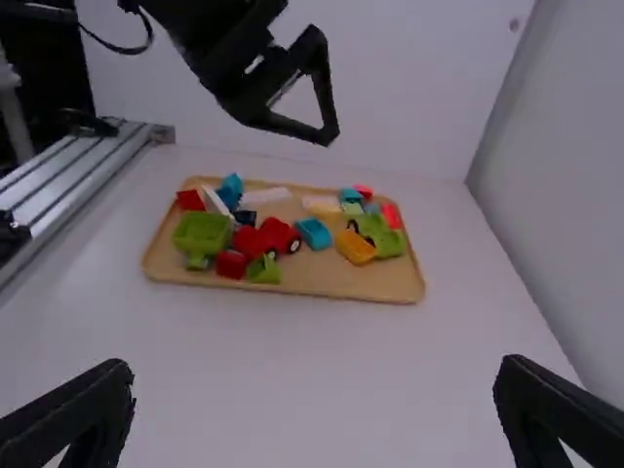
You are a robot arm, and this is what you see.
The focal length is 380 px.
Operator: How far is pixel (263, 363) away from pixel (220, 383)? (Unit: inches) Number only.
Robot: 1.9
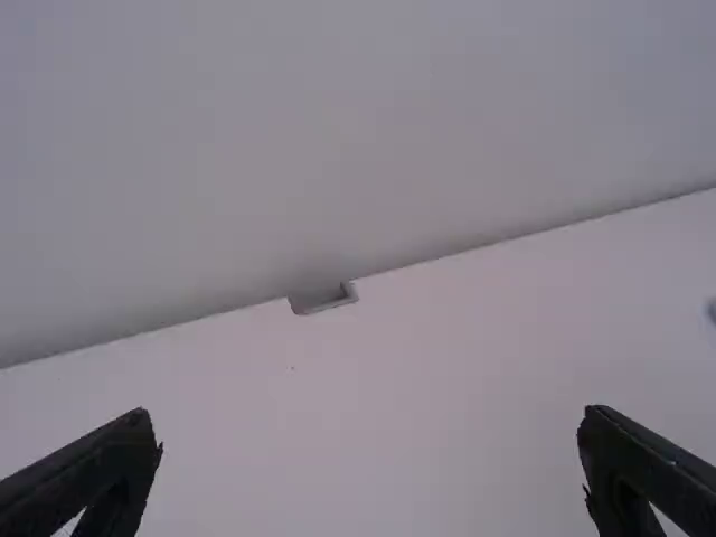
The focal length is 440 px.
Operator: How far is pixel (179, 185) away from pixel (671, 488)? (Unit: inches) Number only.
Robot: 14.4
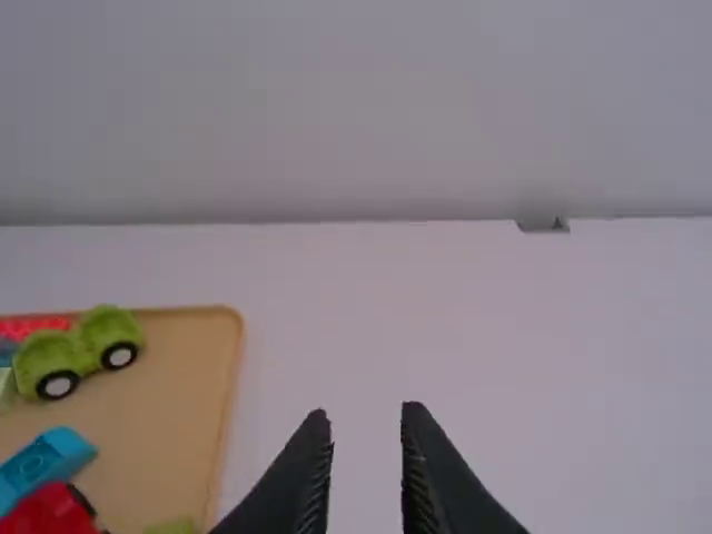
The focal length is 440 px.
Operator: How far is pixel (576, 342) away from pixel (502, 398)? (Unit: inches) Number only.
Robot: 4.2
